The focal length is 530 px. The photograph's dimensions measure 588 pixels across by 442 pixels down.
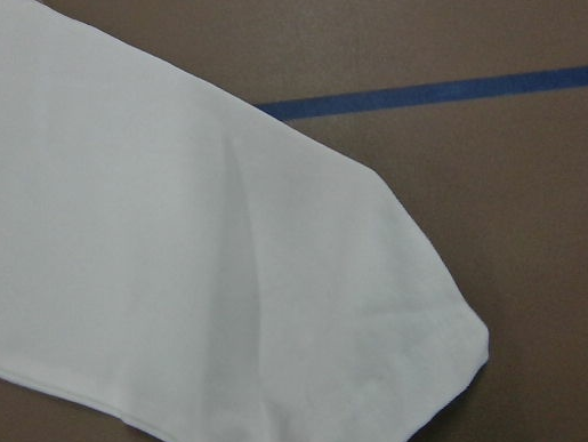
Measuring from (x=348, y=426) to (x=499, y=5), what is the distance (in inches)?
7.99

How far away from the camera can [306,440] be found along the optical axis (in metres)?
0.183

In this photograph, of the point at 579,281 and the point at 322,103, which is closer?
the point at 579,281

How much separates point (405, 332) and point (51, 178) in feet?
0.565

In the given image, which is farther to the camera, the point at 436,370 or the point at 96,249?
the point at 96,249

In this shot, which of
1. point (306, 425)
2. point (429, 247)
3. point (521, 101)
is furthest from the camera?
point (521, 101)

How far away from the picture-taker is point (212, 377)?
7.97 inches

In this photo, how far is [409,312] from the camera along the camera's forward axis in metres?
0.198

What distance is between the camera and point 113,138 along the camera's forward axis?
0.809 feet

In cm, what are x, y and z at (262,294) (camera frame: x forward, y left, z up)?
(21.4, 1.3, -3.0)

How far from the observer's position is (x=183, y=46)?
0.861ft

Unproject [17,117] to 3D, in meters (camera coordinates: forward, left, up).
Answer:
(0.256, 0.137, 0.052)

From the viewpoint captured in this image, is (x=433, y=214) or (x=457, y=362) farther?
(x=433, y=214)

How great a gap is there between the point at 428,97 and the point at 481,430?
139 millimetres

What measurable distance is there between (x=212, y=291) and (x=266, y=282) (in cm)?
2.2

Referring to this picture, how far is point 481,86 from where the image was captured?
240 mm

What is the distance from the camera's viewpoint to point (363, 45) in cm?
25.3

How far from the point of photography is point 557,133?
0.230 metres

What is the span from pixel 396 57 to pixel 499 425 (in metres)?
0.162

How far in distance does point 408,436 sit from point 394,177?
0.103m

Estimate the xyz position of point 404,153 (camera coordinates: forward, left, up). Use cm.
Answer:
(23.2, -4.8, 2.9)

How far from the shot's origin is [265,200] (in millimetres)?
228

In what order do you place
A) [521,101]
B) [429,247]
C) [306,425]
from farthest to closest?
[521,101], [429,247], [306,425]
